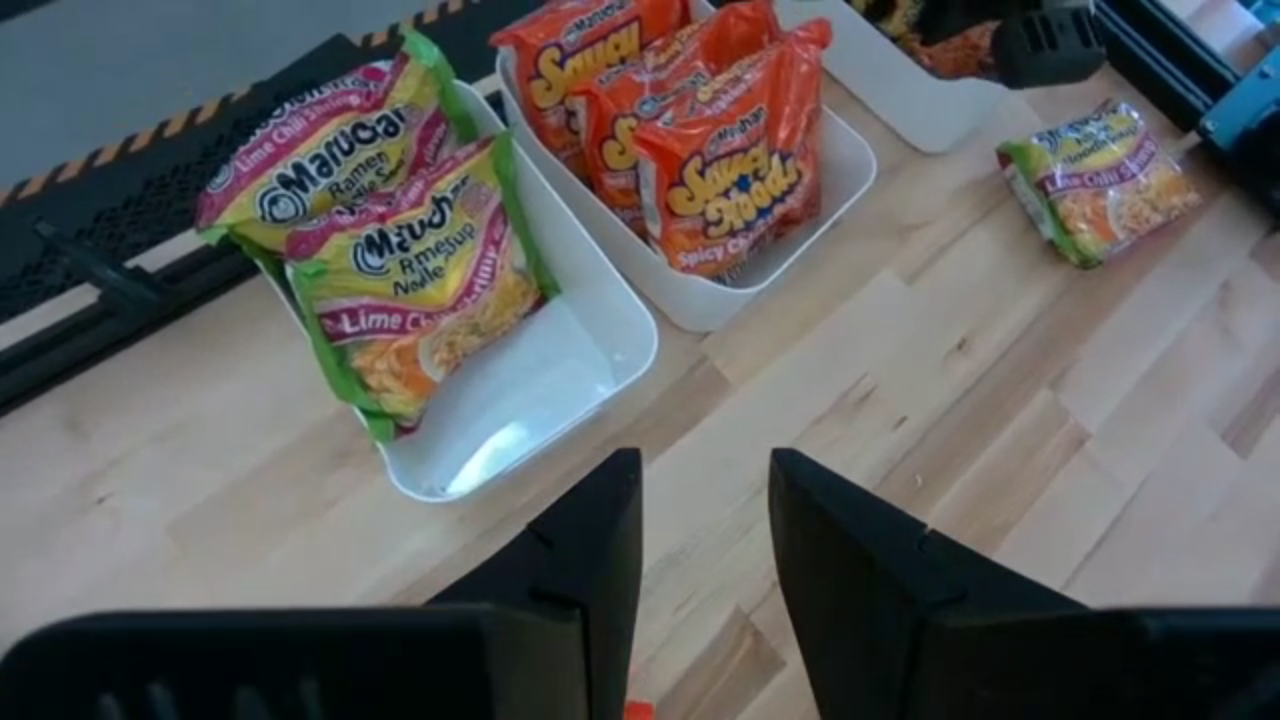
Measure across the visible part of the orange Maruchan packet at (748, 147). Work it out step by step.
Physical span ~ 9.3 cm
Edge pixels: (708, 84), (797, 224)
Apparent span = sqrt((797 - 708)**2 + (224 - 84)**2) = 166 px
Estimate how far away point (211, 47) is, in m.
1.371
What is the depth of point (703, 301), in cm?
36.1
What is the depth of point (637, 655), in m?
0.344
